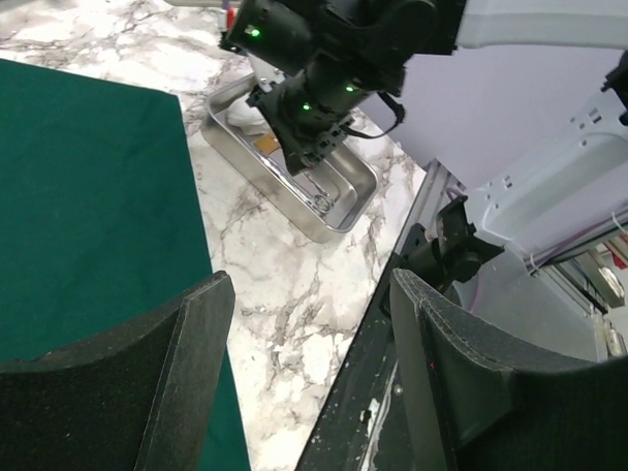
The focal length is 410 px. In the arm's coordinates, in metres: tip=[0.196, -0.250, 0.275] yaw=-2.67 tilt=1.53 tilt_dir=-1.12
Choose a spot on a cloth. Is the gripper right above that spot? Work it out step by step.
Cloth: pixel (100, 232)
Where the gripper would land: (145, 417)
Gap right in the image ≈ -0.080 m
Gap up in the image ≈ 0.149 m
Image right, in the arm's axes = (cos(yaw), sin(yaw)) = (cos(-2.67), sin(-2.67)) = (-0.891, -0.454)
Image up, in the arm's axes = (-sin(yaw), cos(yaw)) = (0.454, -0.891)
Move = gap right × image right + gap up × image up = -0.080 × (-0.891, -0.454) + 0.149 × (0.454, -0.891) = (0.139, -0.096) m
Goal = tip + move = (0.196, -0.250) + (0.139, -0.096) = (0.335, -0.346) m
Distance to move = √(0.139² + (-0.096)²) = 0.169 m
Lined up (within 0.02 m)? 0.169 ≥ 0.02, so no
